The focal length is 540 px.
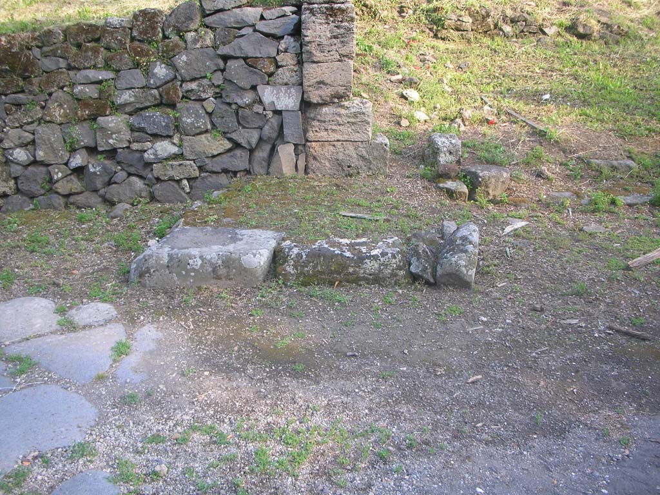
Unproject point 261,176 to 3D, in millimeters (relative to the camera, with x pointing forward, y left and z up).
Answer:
(6270, 795, 817)

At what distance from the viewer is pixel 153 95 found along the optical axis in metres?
6.00

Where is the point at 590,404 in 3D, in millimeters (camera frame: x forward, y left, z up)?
(3174, -1524, -920)

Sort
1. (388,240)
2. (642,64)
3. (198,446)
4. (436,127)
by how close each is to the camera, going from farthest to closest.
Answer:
(642,64) > (436,127) > (388,240) > (198,446)

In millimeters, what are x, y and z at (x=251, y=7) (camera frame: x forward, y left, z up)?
(5867, 855, 2601)

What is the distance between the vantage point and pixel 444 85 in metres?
8.45

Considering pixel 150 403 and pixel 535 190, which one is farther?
pixel 535 190

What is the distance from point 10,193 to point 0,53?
1506mm

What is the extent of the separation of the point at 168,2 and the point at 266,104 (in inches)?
84.5

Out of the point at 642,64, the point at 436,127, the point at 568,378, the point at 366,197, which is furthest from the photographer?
the point at 642,64

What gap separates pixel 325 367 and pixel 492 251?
89.7 inches

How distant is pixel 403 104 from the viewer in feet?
26.4

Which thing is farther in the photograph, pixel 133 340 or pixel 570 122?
pixel 570 122

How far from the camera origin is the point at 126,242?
17.5ft

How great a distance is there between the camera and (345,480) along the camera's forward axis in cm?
264

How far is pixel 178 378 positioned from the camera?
3.41 m

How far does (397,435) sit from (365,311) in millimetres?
1343

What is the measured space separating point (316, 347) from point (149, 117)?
12.1ft

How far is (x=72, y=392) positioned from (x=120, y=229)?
9.19ft

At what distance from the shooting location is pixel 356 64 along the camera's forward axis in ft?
28.0

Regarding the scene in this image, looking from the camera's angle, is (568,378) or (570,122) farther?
(570,122)

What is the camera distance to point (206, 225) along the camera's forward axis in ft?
16.9

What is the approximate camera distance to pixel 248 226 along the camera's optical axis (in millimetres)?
5121
